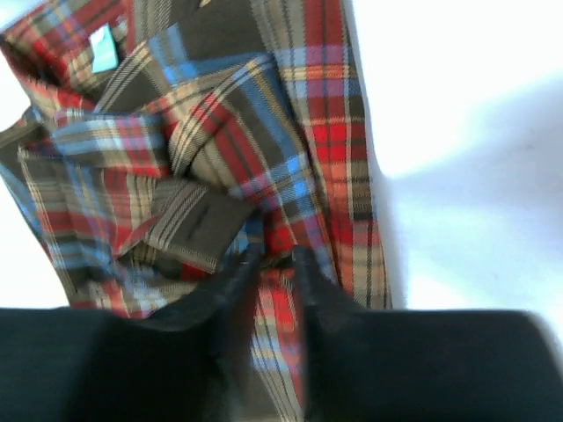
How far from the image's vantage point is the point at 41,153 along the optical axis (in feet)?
0.787

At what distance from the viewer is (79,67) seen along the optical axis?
0.235m

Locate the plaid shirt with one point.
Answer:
[325, 149]

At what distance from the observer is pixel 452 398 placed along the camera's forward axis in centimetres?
3.0

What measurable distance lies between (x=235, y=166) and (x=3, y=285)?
379mm

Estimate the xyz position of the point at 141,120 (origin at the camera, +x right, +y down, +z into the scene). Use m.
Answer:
(-0.084, -0.050, 0.195)

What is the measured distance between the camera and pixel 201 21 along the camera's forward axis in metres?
0.174

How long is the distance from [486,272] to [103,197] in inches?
8.83

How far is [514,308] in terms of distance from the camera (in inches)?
6.17

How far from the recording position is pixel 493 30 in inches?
5.28

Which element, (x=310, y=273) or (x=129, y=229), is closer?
(x=310, y=273)

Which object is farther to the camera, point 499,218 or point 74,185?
point 74,185

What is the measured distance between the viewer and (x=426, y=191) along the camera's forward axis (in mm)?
161

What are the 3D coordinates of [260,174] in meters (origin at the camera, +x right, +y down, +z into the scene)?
(-0.015, -0.018, 0.181)

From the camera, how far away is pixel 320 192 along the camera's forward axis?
0.179 m

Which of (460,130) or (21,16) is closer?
(460,130)

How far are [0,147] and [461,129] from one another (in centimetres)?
30.3

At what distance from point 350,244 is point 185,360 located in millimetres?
111

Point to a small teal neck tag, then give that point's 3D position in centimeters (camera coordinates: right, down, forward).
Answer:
[103,49], at (-12.4, -10.6, 22.7)
